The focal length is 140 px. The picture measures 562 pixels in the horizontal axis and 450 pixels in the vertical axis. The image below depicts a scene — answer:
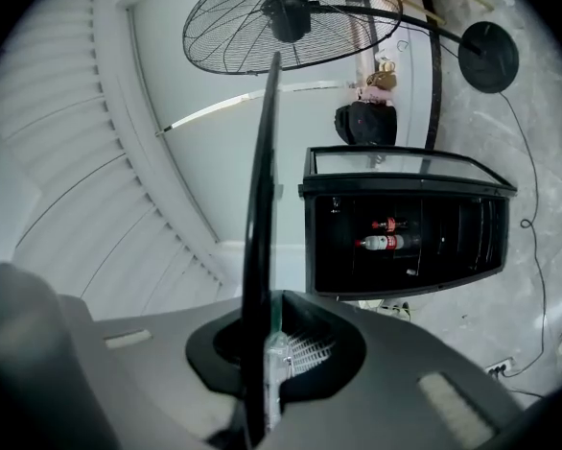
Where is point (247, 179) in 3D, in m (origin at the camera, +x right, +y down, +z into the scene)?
(-0.341, -0.464, 1.425)

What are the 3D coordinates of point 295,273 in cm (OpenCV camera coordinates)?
(23.2, 76.5, 218.7)

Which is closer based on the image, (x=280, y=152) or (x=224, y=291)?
(x=280, y=152)

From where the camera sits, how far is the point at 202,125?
1.076 meters

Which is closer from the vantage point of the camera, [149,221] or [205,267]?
[149,221]

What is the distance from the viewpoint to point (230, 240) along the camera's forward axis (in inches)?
85.02

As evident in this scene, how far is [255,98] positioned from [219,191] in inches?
40.83

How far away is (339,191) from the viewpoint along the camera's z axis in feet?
1.214

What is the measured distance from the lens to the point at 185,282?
186.1 centimetres

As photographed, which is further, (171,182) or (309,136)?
(171,182)

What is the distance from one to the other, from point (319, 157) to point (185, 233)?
1873 mm

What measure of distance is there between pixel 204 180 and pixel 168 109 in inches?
33.76

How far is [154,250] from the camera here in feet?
4.670

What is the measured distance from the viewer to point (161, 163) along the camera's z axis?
1.247m

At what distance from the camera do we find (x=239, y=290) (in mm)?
2927

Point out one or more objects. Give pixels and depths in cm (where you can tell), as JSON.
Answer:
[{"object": "shelf", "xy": [261, 220]}, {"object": "fridge", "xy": [316, 229], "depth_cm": 44.6}]

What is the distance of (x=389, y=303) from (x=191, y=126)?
2.895 m

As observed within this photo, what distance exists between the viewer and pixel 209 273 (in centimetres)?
243.0
